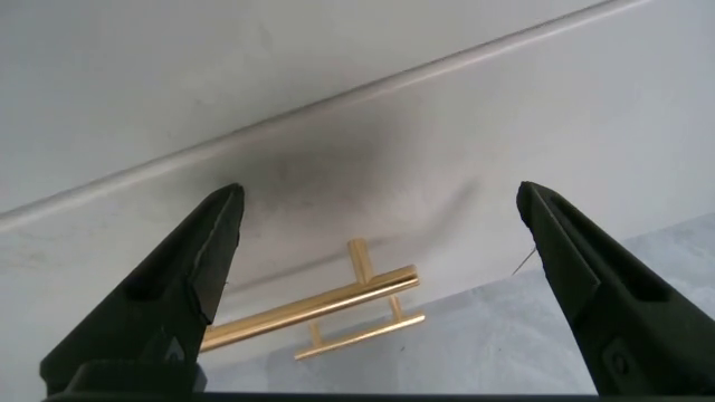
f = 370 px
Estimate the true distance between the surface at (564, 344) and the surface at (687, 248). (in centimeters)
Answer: Approx. 25.4 cm
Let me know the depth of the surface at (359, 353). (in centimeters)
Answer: Approx. 63.8 cm
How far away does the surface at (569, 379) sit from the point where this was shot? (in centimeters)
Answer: Approx. 55.1 cm
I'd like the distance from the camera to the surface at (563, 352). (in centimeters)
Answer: Approx. 56.7 cm
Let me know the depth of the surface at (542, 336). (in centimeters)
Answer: Approx. 58.1 cm
